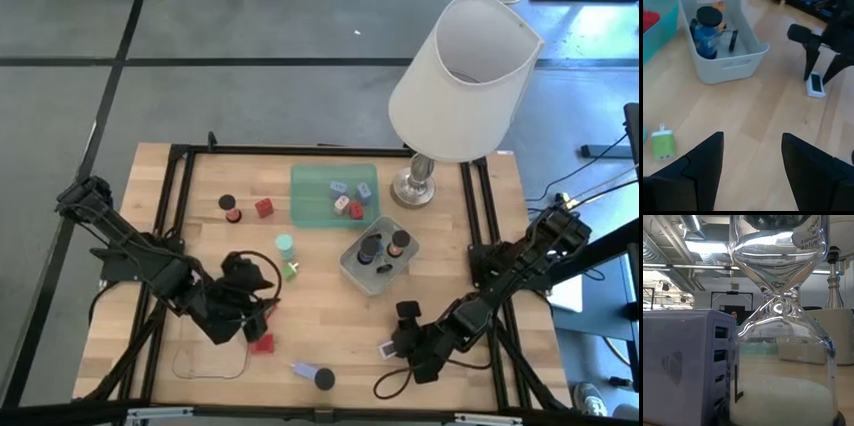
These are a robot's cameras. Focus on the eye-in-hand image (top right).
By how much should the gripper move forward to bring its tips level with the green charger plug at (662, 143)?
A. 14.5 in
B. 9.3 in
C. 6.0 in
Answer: C. 6.0 in
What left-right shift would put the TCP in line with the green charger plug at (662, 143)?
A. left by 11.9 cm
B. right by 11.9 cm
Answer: A. left by 11.9 cm
